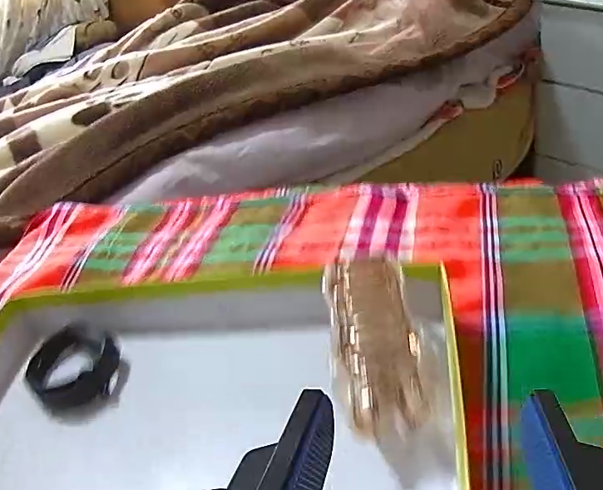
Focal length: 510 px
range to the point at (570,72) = 71.2 cm
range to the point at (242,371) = 24.6 cm
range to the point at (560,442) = 8.3 cm
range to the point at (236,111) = 58.9 cm
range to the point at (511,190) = 32.6 cm
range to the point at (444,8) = 74.2 cm
